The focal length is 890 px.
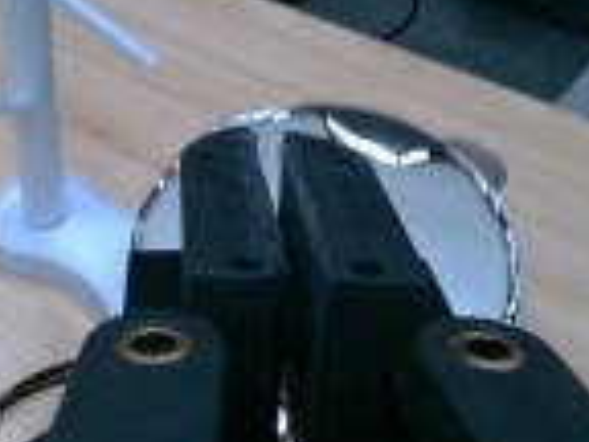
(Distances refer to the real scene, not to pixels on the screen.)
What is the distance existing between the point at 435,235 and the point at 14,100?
0.554 feet

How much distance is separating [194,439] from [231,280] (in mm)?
20

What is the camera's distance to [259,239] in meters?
0.09

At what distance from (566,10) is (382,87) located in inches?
58.24

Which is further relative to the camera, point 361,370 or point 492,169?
point 492,169

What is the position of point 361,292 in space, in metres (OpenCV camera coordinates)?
(0.006, 0.006, 0.078)

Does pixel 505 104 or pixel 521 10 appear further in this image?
pixel 521 10

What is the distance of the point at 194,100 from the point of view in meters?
0.51

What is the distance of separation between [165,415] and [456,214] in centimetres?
26.4

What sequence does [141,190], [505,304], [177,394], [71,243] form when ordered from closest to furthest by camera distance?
[177,394] → [505,304] → [71,243] → [141,190]

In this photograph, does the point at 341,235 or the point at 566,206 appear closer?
the point at 341,235

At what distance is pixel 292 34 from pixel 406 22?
4.231 ft

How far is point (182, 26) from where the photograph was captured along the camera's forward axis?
0.56m

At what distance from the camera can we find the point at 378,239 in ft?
0.28

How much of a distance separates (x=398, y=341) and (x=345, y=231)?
0.040 feet

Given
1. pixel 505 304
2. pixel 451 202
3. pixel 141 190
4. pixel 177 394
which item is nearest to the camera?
pixel 177 394

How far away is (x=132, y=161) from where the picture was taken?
1.535 feet

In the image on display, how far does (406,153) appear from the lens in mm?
305

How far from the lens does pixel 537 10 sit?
187.0 cm

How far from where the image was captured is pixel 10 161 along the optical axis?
457mm

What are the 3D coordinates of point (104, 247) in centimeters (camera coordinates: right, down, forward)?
(-8.7, 1.2, 40.0)

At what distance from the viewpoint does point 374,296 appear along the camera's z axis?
79mm

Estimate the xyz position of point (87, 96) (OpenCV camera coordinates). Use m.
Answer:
(-0.120, -0.073, 0.506)
